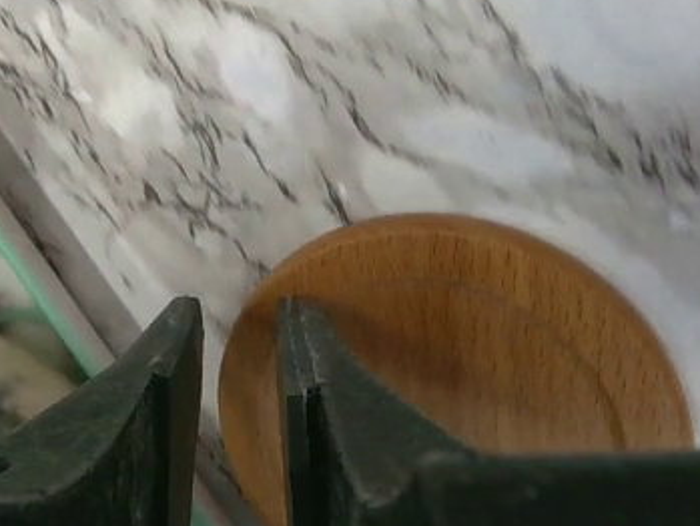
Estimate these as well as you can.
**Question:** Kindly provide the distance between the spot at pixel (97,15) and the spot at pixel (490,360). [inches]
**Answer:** 3.9 in

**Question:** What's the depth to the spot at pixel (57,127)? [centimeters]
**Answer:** 16.0 cm

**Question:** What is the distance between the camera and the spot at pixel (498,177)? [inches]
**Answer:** 5.6 in

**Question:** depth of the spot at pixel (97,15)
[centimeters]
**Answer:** 14.8 cm

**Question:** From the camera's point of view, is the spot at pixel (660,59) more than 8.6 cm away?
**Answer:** Yes

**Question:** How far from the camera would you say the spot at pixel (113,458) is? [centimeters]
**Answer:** 7.6 cm

